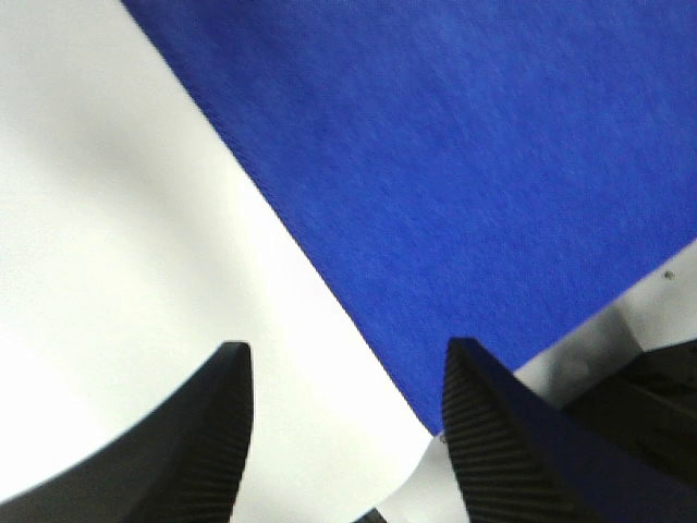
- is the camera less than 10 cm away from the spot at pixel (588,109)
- No
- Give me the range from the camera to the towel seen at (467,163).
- 25.8 cm
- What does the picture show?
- A blue cloth lies on a white surface, with two dark gripper fingers at the bottom edge.
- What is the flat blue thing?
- A piece of cloth
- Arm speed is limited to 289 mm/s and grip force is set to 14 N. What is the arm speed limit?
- The arm speed limit is 289 mm/s.
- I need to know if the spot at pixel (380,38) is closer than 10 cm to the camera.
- No
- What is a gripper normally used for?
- It is used to grasp and hold objects.
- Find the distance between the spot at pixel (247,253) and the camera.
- 24.6 cm
